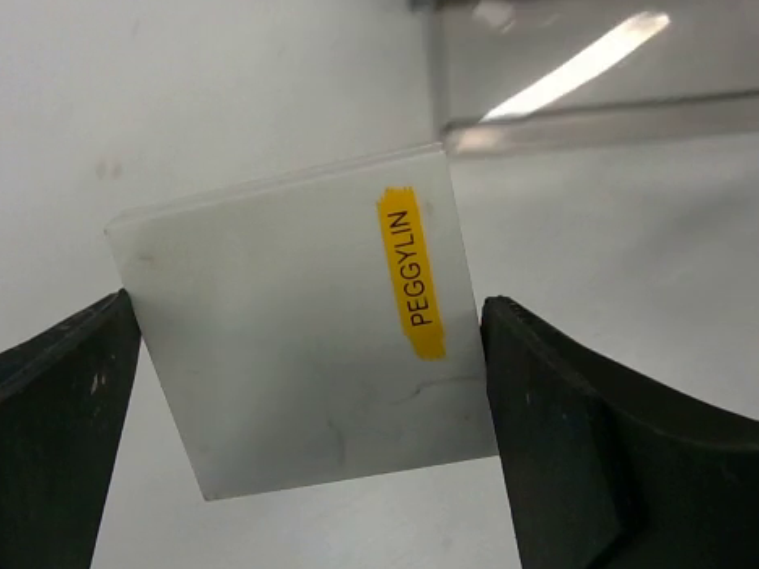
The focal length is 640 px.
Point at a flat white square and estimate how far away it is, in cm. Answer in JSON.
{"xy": [281, 313], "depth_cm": 14.5}
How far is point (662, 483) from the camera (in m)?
0.067
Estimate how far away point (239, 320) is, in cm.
14.7
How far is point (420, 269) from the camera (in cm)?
13.7
